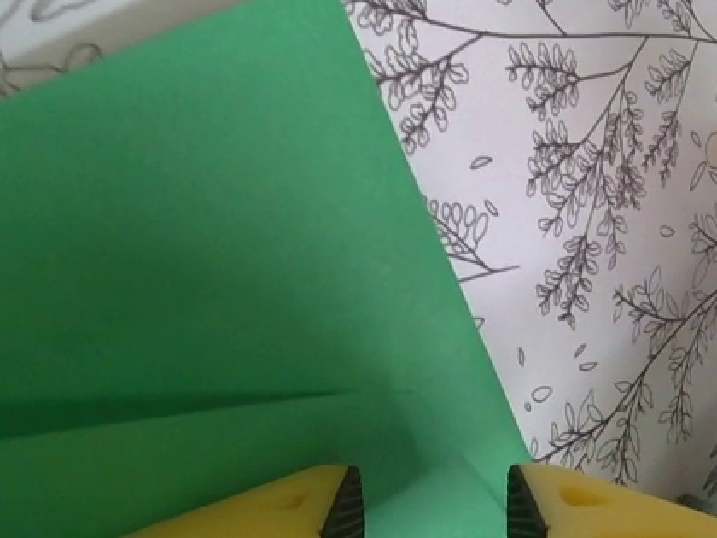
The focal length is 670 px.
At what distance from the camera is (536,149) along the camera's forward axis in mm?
117

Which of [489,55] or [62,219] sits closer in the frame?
[62,219]

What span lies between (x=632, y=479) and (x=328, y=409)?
83 millimetres

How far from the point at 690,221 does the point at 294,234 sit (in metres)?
0.103

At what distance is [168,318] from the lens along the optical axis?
3.16 inches

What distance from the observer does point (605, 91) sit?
0.126 m

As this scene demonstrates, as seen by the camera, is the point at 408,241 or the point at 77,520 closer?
the point at 77,520

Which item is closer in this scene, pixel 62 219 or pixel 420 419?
pixel 62 219

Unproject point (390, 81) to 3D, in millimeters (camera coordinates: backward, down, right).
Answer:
(-98, -28, 5)

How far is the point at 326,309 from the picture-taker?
9.2 centimetres

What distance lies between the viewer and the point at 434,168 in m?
0.104

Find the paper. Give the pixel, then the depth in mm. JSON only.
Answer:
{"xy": [161, 231], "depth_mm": 79}

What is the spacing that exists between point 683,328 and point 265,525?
0.114 meters

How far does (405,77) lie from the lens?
100mm

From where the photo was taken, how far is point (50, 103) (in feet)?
0.236

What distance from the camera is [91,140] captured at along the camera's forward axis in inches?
2.91

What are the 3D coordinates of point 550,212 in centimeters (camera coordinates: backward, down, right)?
(-12.0, -1.0, 3.5)
